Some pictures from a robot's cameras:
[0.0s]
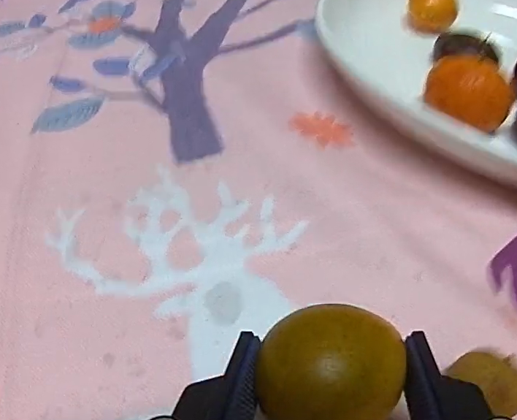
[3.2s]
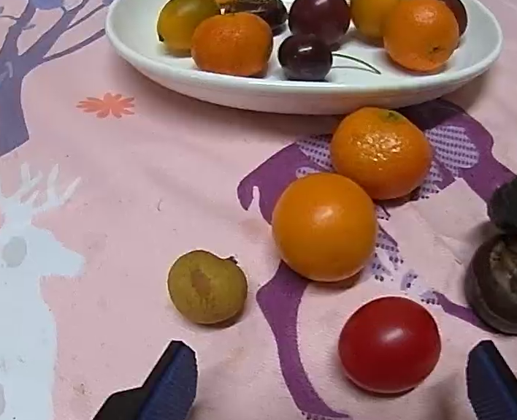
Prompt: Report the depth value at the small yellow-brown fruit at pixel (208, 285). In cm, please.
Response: roughly 14.1cm

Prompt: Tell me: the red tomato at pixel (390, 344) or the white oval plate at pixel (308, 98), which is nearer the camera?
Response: the red tomato

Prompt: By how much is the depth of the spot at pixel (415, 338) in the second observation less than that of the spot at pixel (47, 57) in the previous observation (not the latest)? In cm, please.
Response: 16.4cm

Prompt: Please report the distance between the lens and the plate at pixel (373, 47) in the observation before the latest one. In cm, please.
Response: roughly 25.9cm

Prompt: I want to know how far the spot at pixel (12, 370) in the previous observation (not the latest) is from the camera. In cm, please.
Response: roughly 13.9cm

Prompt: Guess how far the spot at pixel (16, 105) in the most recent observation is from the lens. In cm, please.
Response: roughly 25.0cm

